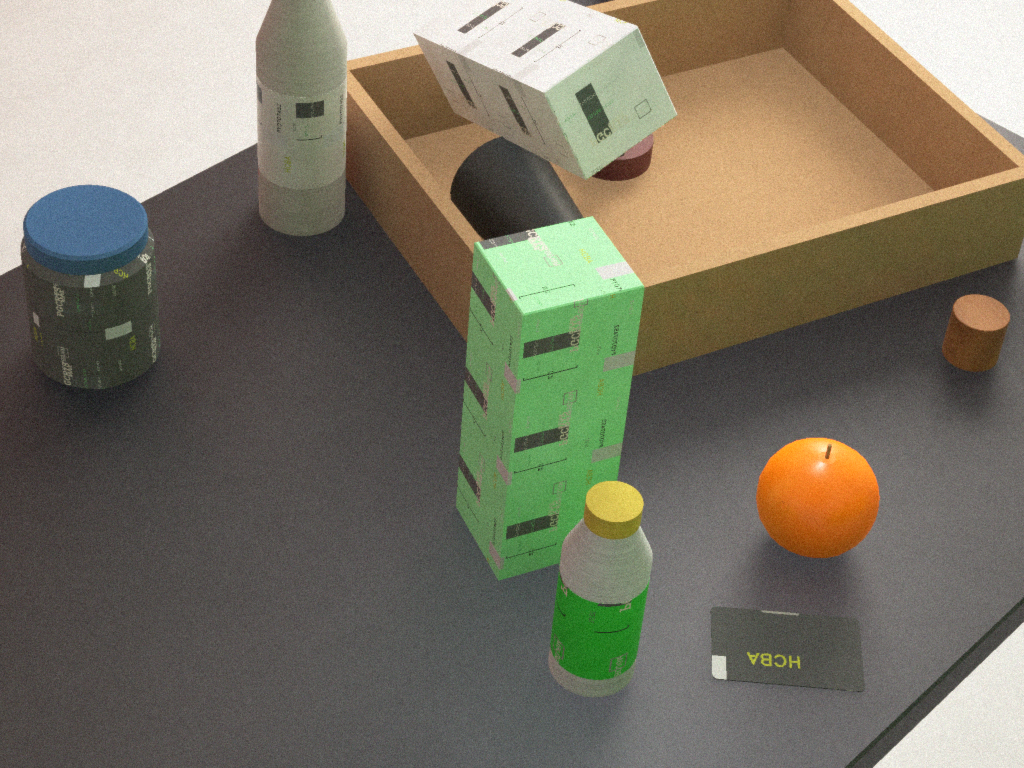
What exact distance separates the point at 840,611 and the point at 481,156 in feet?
1.317

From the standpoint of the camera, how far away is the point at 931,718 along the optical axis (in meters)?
1.985

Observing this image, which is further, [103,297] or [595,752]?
[103,297]

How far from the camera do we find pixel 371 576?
1.187m

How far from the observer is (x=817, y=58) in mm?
1589

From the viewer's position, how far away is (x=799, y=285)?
1.353 metres

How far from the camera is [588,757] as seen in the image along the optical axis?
3.613 ft

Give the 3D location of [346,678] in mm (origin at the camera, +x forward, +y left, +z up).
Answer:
(1130, 91, -162)

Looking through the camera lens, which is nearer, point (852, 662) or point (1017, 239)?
point (852, 662)

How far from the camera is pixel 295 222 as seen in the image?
1.408 metres

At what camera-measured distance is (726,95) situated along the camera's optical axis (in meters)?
1.573

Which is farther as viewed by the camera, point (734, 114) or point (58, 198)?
point (734, 114)

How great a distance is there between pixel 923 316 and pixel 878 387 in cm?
8.5

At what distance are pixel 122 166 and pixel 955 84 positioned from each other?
1132 mm

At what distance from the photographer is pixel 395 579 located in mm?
1187

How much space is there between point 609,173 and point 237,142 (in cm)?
121.1

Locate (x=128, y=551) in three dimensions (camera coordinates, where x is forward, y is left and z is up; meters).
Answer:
(1.189, 0.222, -0.097)
